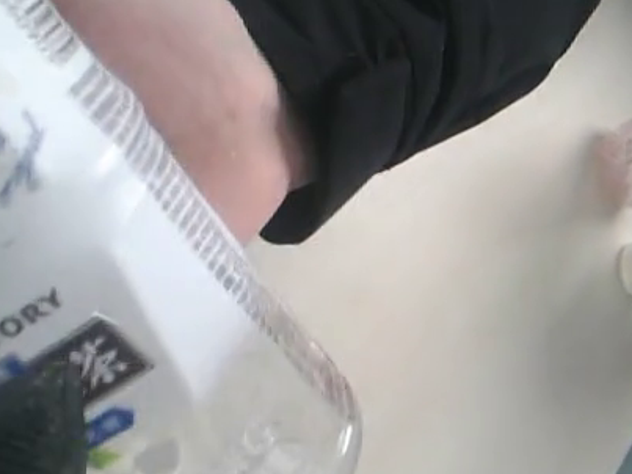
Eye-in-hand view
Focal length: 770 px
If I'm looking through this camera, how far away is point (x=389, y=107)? approximately 8.8 inches
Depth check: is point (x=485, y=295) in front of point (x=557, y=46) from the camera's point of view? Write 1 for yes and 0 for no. 0
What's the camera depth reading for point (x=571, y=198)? approximately 19.4 inches
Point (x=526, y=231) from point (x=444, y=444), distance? approximately 5.4 inches
